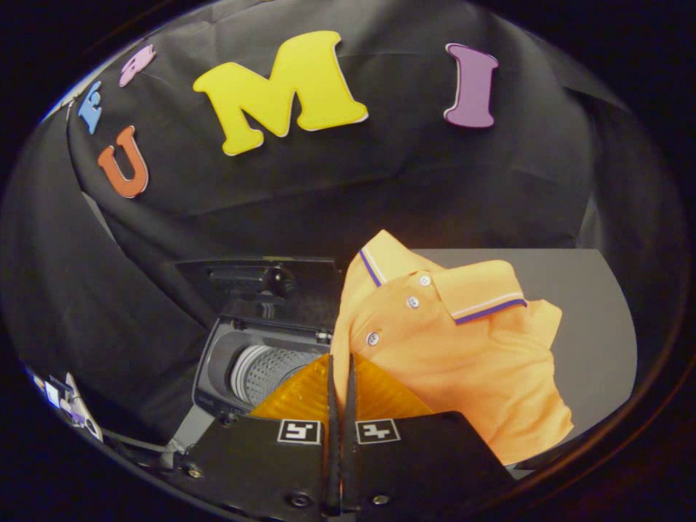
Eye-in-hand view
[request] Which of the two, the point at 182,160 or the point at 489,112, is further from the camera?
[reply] The point at 182,160.
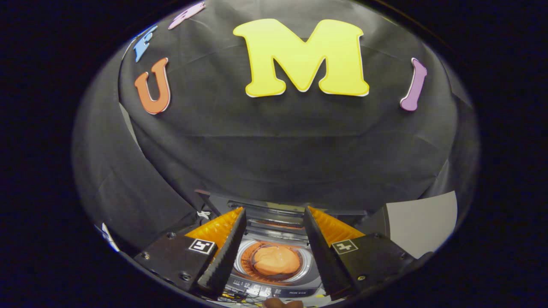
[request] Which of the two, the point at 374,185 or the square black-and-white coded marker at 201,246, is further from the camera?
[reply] The point at 374,185.
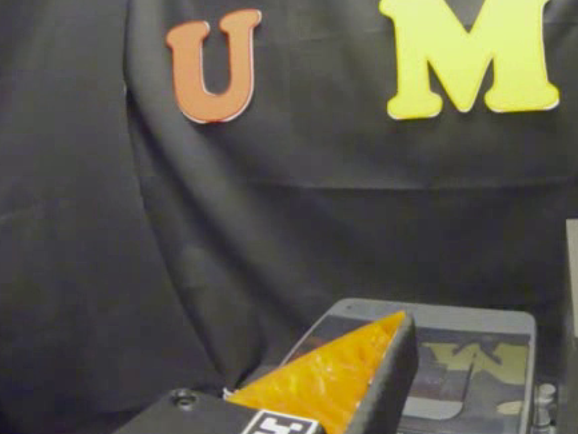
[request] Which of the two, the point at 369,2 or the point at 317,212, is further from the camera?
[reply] The point at 317,212.
